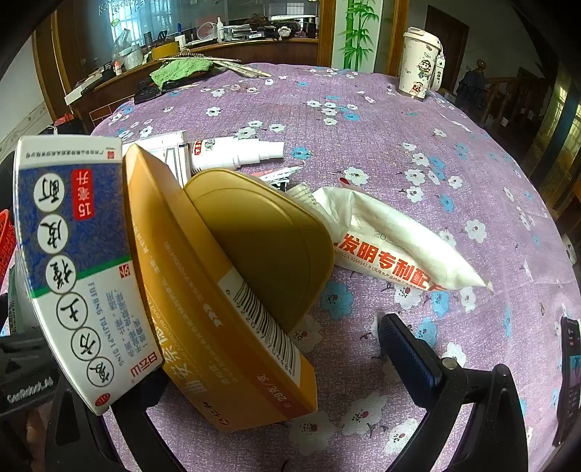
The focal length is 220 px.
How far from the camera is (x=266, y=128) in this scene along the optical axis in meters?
0.229

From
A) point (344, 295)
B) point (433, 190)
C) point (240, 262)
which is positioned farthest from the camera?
point (433, 190)

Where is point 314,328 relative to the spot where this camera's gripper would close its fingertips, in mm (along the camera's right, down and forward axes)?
(14, 4, -17)

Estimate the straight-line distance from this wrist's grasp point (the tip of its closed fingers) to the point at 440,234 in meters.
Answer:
0.132

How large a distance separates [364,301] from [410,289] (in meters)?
0.033

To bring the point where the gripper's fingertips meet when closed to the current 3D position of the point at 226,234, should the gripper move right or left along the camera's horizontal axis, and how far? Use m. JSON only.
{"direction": "left", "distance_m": 0.023}

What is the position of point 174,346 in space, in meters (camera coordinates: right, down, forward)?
(-0.038, 0.032, 0.063)

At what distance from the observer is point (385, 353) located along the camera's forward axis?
10.3cm

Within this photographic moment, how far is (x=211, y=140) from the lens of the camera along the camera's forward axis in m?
0.161

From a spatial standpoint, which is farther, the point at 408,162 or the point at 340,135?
the point at 340,135

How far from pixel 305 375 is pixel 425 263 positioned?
0.072m

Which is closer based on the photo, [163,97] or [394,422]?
[394,422]

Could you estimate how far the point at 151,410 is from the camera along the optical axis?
0.269ft

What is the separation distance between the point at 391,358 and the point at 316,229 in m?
0.072

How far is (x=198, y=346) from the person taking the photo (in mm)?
62

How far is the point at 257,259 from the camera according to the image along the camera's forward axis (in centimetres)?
7.9

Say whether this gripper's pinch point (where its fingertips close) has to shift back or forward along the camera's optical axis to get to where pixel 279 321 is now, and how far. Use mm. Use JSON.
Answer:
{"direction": "back", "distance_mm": 46}

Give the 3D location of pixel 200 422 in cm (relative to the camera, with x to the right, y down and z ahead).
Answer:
(-4.4, 8.8, 8.3)

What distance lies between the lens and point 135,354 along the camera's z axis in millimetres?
55

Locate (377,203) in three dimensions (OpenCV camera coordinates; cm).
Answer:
(4.2, -2.2, 9.6)

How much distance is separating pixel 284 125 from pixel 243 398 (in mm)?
262

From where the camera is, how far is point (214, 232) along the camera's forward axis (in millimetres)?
80

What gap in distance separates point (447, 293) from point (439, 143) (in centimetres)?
23.4

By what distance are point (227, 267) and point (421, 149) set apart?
270 mm

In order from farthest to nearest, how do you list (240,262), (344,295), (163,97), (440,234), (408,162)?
(163,97), (408,162), (440,234), (344,295), (240,262)

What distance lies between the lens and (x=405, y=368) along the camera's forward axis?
0.075 metres

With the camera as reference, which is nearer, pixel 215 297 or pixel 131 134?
pixel 215 297
